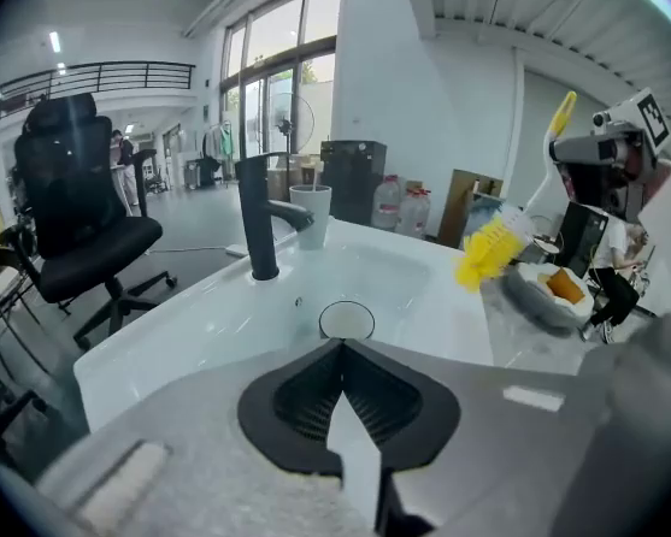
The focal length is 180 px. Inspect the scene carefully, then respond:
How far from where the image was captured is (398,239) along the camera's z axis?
0.44m

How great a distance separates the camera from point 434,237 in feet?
7.34

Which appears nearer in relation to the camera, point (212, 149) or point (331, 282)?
point (331, 282)

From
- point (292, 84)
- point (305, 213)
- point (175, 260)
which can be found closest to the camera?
point (305, 213)

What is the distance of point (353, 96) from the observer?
1.76 metres

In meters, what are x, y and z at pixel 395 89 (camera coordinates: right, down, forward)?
(0.729, -2.131, 1.526)

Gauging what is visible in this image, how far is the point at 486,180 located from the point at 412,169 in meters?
0.90

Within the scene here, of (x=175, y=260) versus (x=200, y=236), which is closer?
(x=175, y=260)

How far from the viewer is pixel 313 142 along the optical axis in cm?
256.1

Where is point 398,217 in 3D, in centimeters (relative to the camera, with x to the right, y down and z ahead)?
(63.6, -51.3, 173.6)

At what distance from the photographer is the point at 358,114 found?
1.87 m

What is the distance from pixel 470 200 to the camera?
1.53 m

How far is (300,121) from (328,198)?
3246 millimetres

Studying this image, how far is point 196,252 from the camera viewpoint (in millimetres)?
1229

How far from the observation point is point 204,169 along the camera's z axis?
133.84 inches

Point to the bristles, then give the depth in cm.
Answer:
(489, 247), 16.4 cm

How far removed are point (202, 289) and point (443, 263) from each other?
43.3 centimetres

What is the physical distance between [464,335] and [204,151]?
525.2 centimetres
